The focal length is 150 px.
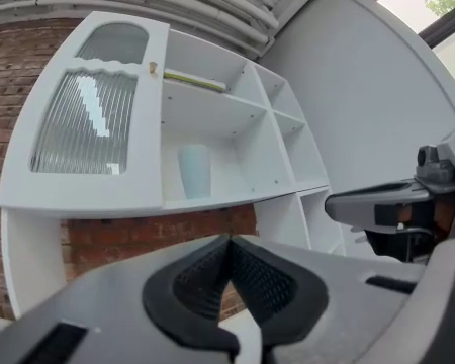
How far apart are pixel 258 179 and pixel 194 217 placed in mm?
293

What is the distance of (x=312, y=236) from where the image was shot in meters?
0.67

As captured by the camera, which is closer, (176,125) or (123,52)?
(123,52)

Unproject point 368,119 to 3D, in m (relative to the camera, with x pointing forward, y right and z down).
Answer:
(0.642, 0.820, -0.337)

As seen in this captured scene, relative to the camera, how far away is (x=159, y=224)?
52.2cm

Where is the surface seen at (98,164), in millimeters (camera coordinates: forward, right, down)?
(212, -217, -24)

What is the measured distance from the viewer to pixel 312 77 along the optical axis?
88.7 centimetres

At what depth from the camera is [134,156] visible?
0.790 feet

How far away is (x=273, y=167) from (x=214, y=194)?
245 mm

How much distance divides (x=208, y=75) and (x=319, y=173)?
2.346ft

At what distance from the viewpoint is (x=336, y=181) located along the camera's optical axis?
0.85 m

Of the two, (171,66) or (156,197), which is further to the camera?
(171,66)

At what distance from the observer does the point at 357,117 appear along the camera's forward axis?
69.5cm

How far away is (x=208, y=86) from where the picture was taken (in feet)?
1.28

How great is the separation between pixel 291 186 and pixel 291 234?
165 millimetres

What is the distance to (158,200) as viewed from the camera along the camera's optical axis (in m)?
0.25

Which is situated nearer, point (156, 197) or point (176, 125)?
point (156, 197)

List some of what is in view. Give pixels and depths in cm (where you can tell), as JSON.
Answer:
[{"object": "ribbed glass door", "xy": [90, 119]}, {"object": "cup", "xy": [194, 172], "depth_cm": 32.6}]
